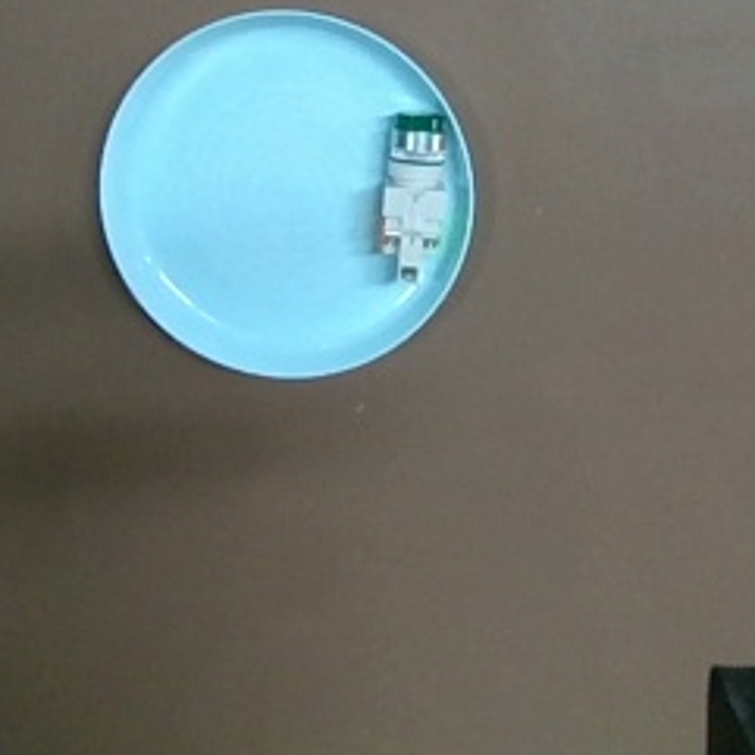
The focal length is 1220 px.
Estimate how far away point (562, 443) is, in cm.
64.6
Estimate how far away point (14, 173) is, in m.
0.614
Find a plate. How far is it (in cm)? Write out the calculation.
Location: (245, 151)
Endpoints: (101, 194), (474, 194)
Size in pixels = 474 - 101 = 373 px
Physical size ~ 18.6 cm
Distance from the camera = focal length * physical size / size in pixels = 1220 * 18.6 / 373 = 60.8 cm
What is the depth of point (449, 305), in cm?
62.9
